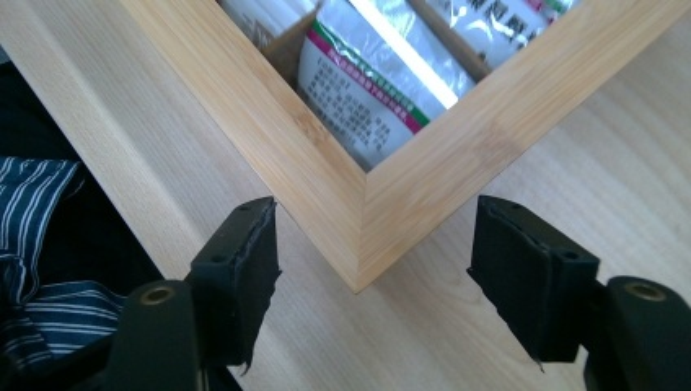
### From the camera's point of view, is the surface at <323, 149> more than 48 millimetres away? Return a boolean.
true

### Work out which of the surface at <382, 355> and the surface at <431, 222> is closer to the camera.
The closer one is the surface at <431, 222>.

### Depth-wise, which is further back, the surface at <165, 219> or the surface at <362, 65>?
That would be the surface at <165, 219>.

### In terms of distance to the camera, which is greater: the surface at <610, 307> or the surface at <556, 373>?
The surface at <556, 373>, by depth.

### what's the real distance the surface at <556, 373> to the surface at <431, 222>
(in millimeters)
Estimated: 133 millimetres.

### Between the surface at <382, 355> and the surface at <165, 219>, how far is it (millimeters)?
Best guess: 132 millimetres.

